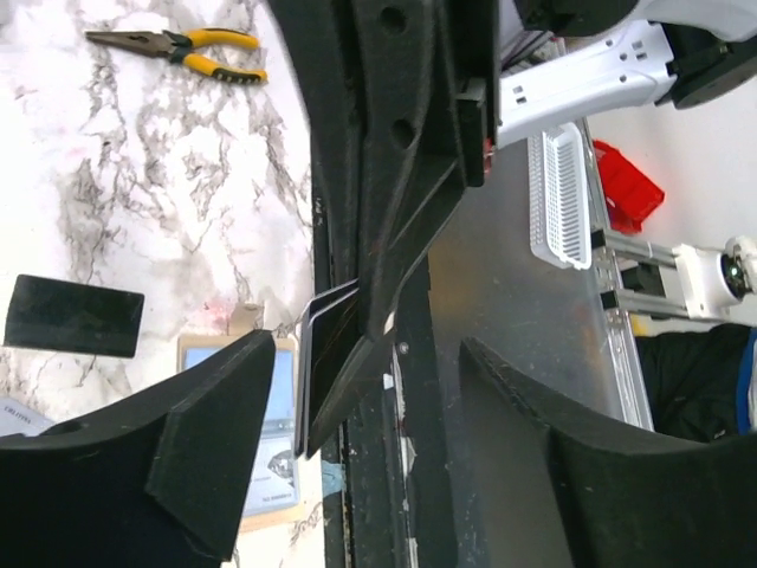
- How wide do my fingers need to spread to hold the black card?
- approximately 51 millimetres
